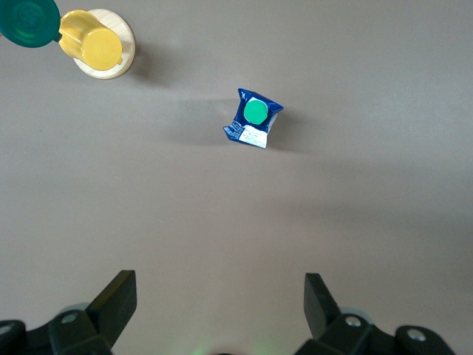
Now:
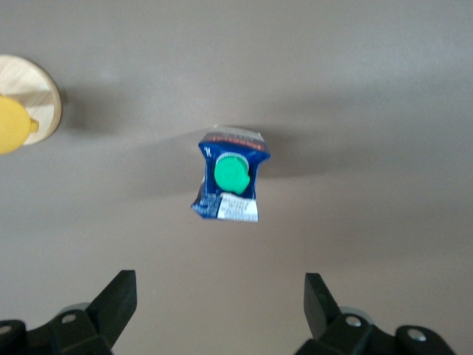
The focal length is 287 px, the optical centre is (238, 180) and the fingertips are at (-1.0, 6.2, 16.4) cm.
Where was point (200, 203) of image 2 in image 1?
[230, 126]
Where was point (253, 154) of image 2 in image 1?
[272, 104]
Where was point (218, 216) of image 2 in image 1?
[239, 139]
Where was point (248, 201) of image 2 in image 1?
[262, 132]
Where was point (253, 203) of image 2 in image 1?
[265, 136]
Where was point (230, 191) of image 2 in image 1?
[252, 123]
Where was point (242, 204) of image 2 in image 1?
[257, 134]
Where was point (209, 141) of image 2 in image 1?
[245, 89]
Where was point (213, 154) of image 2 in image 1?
[246, 97]
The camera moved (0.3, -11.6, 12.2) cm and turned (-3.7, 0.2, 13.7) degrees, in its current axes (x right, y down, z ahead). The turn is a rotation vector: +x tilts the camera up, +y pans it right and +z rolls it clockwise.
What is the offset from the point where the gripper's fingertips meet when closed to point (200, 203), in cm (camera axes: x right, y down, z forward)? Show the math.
Same point in image 1: (230, 126)
Lens distortion: small
Without the rotation = (230, 126) rotated by (3.7, -0.2, -13.7) degrees = (214, 110)
Shift in y = 110 - 203 = -93 px
Pixels from centre = 110 - 180 = -70 px
Depth = (focal length · move down - pixels from centre · move ahead) / shift = (287 · (-11.6) - (-70) · 12.2) / (-93) = (-3329.2 - (-854)) / (-93) = -2475.2 / (-93) = 26.6 cm
Right of the camera = (x - centre x) · depth / focal length = (200 - 238) · 26.6 / 287 = -3.5 cm
Down from the camera = (y - centre y) · depth / focal length = (203 - 180) · 26.6 / 287 = 2.1 cm
From the fingertips = (right, down, depth) - fingertips = (-3.5, 2.1, 26.6) - (-1.0, 6.2, 16.4) = (-2.5, -4.1, 10.2) cm
If I closed now, would that point be between the fingertips? no
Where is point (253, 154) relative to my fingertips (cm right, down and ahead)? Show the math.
Same point in image 1: (272, 104)
Lens distortion: small
Without the rotation = (272, 104) rotated by (3.7, -0.2, -13.7) degrees = (250, 78)
Shift in y = 78 - 154 = -76 px
Pixels from centre = 78 - 180 = -102 px
Depth = (focal length · move down - pixels from centre · move ahead) / shift = (287 · (-11.6) - (-102) · 12.2) / (-76) = (-3329.2 - (-1244.4)) / (-76) = -2084.8 / (-76) = 27.4 cm
Right of the camera = (x - centre x) · depth / focal length = (253 - 238) · 27.4 / 287 = 1.4 cm
Down from the camera = (y - centre y) · depth / focal length = (154 - 180) · 27.4 / 287 = -2.5 cm
From the fingertips = (right, down, depth) - fingertips = (1.4, -2.5, 27.4) - (-1.0, 6.2, 16.4) = (2.4, -8.7, 11.0) cm
If I closed now, would that point be between the fingertips? no
